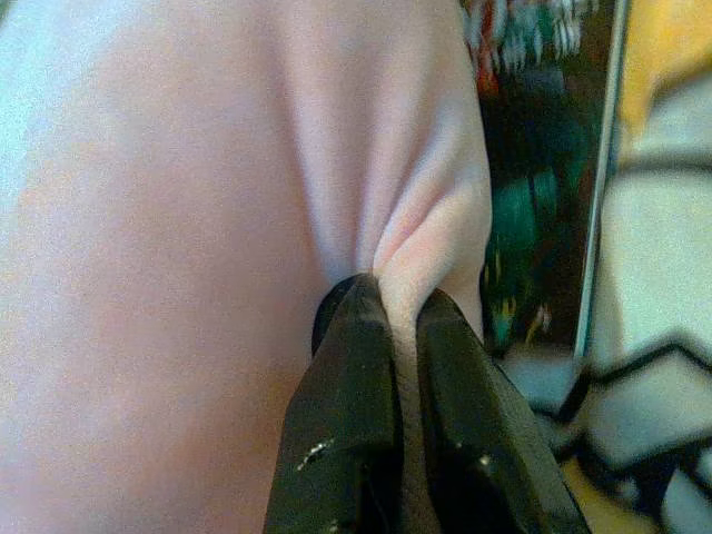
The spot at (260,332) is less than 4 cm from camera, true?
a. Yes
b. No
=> b
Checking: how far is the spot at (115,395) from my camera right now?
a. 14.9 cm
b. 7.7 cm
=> b
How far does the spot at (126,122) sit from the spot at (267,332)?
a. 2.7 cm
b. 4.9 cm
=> b
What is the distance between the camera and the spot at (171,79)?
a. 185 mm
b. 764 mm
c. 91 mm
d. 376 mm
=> c
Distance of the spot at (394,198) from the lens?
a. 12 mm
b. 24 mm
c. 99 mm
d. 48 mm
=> c
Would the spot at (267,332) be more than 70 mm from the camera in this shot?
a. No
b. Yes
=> b
